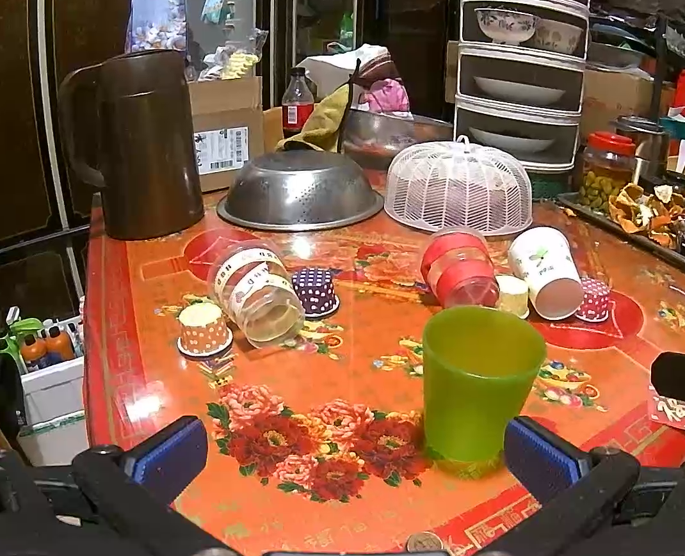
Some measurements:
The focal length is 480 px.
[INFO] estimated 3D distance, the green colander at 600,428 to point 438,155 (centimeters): not visible
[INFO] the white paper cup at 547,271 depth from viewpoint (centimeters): 42.4
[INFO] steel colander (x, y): 301,194
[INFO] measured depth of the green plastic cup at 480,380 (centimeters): 24.3
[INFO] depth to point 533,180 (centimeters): 77.5
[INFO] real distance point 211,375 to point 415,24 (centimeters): 142.3
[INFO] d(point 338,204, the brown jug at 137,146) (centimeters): 29.3
